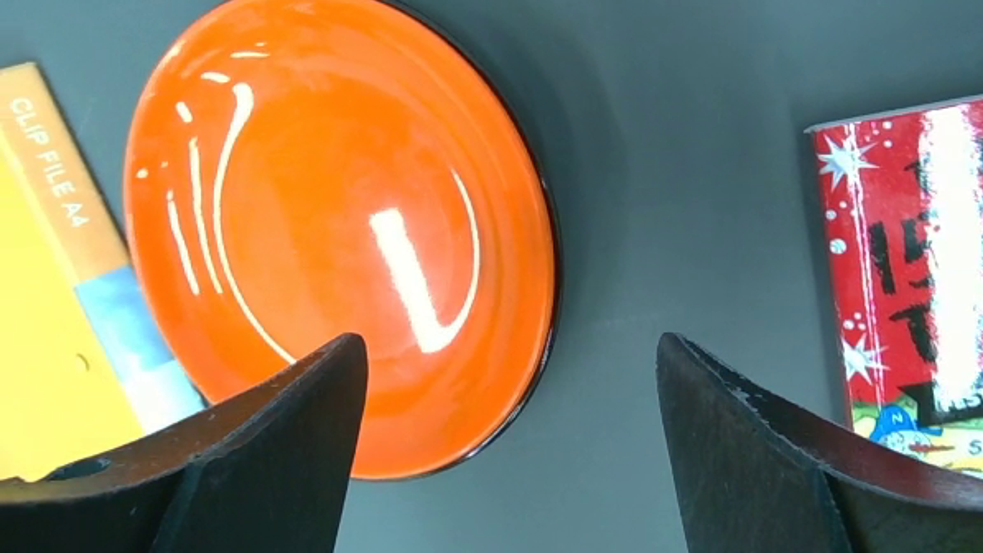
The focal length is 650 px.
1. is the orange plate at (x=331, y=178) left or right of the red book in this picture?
left
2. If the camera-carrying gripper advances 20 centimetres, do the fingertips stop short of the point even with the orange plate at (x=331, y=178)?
no
